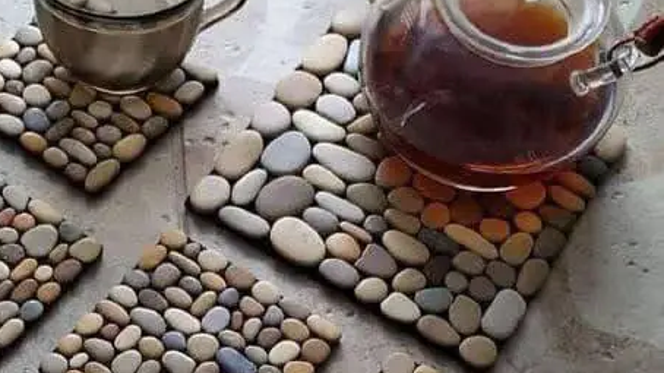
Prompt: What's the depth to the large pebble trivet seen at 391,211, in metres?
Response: around 0.962 metres

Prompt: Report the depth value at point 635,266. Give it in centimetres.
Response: around 95.8 centimetres

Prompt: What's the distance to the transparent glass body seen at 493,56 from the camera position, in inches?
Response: around 36.0 inches

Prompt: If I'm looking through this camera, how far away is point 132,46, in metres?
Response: around 0.962 metres

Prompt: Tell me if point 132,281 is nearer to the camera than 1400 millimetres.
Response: yes

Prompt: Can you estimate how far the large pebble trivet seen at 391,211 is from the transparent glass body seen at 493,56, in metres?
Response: around 0.090 metres

